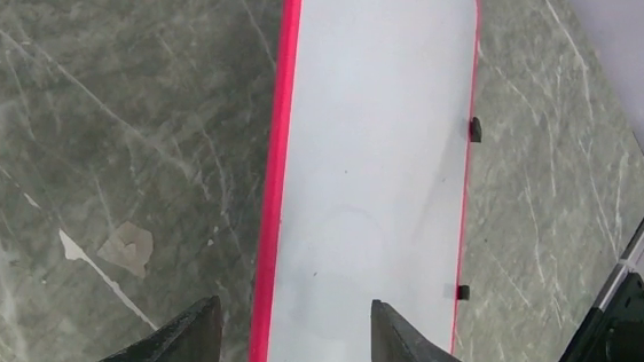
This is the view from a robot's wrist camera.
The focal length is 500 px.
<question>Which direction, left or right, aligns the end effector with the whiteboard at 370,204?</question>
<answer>Right</answer>
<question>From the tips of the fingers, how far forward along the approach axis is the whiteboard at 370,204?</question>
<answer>107 mm</answer>
